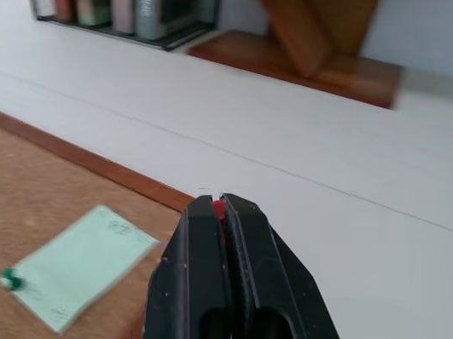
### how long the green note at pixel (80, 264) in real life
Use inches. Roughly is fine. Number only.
3

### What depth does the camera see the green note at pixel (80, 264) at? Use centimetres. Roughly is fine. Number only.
19

